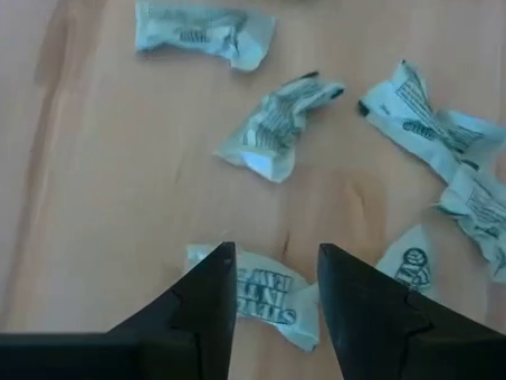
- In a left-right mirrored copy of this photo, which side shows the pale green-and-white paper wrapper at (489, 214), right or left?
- left
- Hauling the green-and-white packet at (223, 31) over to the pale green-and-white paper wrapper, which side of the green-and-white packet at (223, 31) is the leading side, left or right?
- right
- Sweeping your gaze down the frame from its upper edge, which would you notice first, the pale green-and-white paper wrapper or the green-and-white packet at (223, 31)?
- the green-and-white packet
